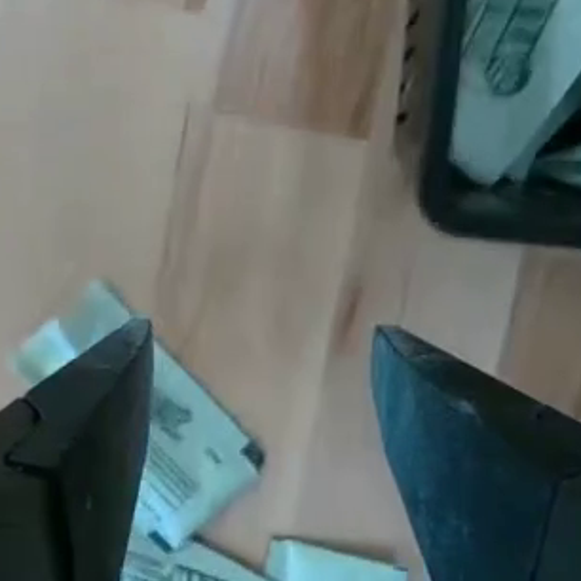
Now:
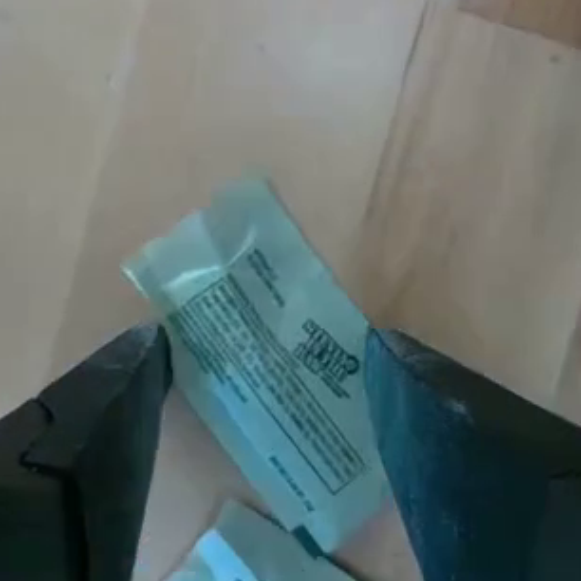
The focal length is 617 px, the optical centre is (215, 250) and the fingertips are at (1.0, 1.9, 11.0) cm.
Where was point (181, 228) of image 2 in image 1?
[44, 332]
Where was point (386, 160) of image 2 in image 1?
[171, 230]
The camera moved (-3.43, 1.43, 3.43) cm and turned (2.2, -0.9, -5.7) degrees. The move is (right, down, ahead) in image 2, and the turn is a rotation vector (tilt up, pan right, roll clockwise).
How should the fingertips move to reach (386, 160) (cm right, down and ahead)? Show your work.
In image 1: (171, 230)
Lens distortion: small
Without the rotation = (171, 230) rotated by (-2.2, 0.9, 5.7) degrees = (182, 250)
Parallax in x = 182 - 386 = -204 px
Pixels from centre = 182 - 215 = -33 px
Depth = (focal length × move right - pixels from centre × move ahead) / parallax = (617 × (-3.43) - (-33) × 3.43) / (-204) = (-2116.31 - (-113.19)) / (-204) = -2003.12 / (-204) = 9.8 cm
Right of the camera = (x - centre x) × depth / focal length = (386 - 215) × 9.8 / 617 = 2.7 cm
Down from the camera = (y - centre y) × depth / focal length = (160 - 250) × 9.8 / 617 = -1.4 cm
Offset = (right, down, depth) - fingertips = (2.7, -1.4, 9.8) - (1.0, 1.9, 11.0) = (1.7, -3.3, -1.2) cm
Between the fingers? no
